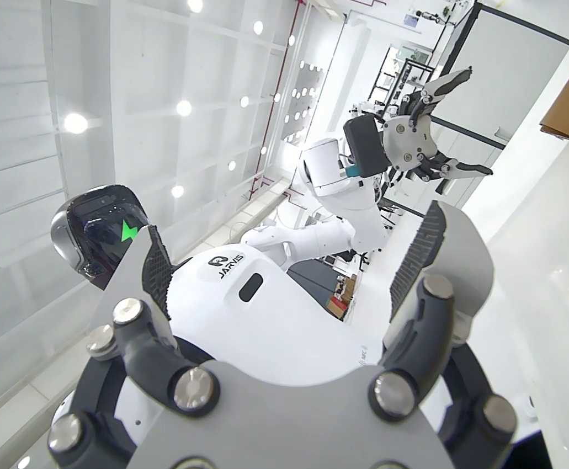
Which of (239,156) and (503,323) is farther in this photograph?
(239,156)

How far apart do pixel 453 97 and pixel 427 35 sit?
19.669 feet

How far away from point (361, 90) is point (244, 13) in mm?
3004

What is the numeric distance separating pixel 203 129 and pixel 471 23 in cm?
533.4

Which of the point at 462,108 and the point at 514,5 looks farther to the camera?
the point at 514,5

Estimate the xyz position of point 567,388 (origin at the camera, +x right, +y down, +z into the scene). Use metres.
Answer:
(0.319, 0.177, 0.273)

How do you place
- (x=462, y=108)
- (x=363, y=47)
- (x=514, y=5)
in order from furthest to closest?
(x=363, y=47)
(x=514, y=5)
(x=462, y=108)

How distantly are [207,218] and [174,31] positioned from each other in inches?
158.92

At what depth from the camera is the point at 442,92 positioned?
0.910ft

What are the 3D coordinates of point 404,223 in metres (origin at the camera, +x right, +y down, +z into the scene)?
(1.696, -0.154, 3.763)

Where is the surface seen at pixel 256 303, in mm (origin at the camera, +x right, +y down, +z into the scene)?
(-51, 115, 462)

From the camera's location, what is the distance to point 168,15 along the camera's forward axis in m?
3.58

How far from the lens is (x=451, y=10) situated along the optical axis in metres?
4.41

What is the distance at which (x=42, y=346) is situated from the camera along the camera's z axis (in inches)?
195.29

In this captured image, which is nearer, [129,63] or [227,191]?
[129,63]

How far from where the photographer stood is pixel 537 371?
0.32 metres

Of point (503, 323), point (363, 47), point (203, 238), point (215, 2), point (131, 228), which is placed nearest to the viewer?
point (503, 323)

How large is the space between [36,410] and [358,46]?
939.9 centimetres

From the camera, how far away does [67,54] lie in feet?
9.99

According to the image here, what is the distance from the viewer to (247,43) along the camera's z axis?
16.494 feet

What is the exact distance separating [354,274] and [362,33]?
17.584ft

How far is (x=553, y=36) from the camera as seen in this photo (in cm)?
65.9

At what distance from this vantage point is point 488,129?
82.5 cm
